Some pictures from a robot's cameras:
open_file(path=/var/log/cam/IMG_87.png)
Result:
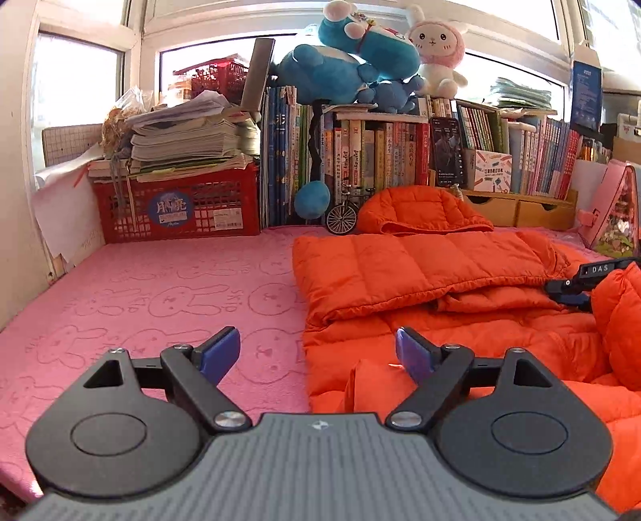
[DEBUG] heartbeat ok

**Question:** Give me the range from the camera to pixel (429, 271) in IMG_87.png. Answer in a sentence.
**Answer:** Along the camera's viewing axis, pixel (429, 271) in IMG_87.png is 11.4 inches out.

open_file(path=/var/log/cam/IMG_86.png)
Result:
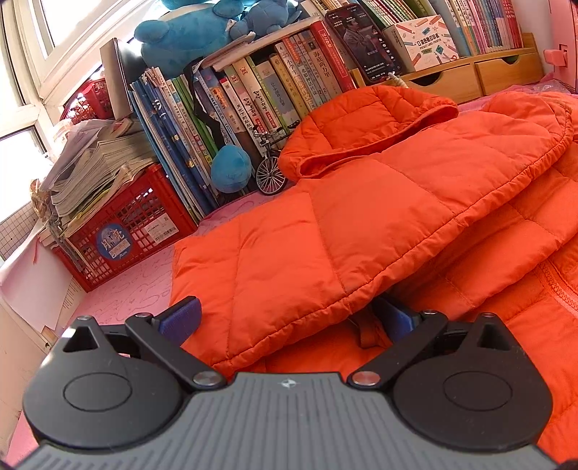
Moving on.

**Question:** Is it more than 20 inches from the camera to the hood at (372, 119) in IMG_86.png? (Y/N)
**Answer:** N.

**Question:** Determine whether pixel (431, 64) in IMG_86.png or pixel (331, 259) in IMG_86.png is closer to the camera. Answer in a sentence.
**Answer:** Pixel (431, 64) in IMG_86.png and pixel (331, 259) in IMG_86.png differ in depth, and the closer of them is pixel (331, 259) in IMG_86.png.

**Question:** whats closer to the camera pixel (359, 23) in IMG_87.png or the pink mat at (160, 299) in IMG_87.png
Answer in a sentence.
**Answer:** Measured from the camera, the closer of pixel (359, 23) in IMG_87.png and the pink mat at (160, 299) in IMG_87.png is the pink mat at (160, 299) in IMG_87.png.

